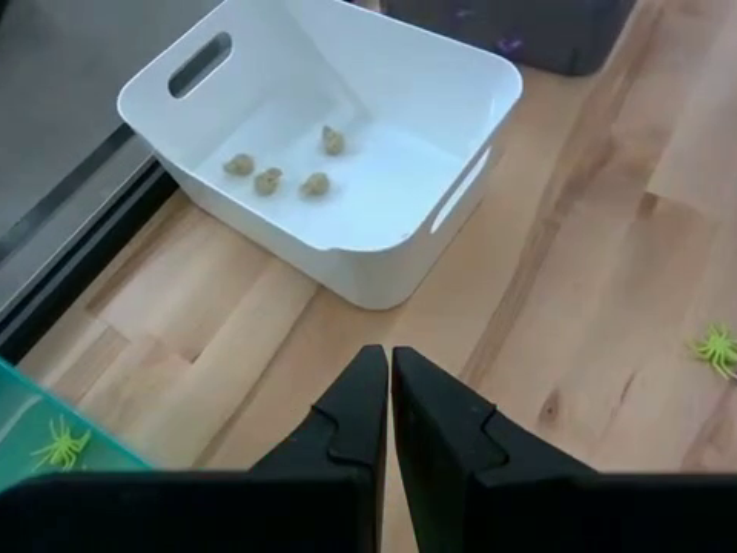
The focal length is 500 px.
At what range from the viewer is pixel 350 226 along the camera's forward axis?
31.1 cm

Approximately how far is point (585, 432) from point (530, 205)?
0.452 ft

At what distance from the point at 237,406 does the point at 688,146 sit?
320mm

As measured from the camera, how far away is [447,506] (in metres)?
0.067

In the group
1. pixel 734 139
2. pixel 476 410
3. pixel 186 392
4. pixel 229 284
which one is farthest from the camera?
pixel 734 139

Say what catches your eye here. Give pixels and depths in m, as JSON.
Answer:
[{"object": "white bin", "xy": [326, 146], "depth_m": 0.337}, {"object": "yellow-green spider", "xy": [60, 447], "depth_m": 0.259}]

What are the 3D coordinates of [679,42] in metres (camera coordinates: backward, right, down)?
(-0.369, 0.224, -0.169)

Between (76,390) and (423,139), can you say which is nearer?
(76,390)

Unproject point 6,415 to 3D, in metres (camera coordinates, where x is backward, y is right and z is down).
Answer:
(-0.270, -0.206, 0.079)

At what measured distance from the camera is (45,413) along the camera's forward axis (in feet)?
0.886

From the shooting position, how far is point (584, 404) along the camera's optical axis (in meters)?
0.254

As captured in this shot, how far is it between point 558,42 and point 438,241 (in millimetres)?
184

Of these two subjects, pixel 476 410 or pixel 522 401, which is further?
pixel 522 401

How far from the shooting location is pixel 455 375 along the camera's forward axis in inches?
10.50

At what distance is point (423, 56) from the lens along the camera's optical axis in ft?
0.936

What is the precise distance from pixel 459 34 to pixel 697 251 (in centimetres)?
22.2

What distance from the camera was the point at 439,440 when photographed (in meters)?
0.070

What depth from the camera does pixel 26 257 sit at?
1.392 metres
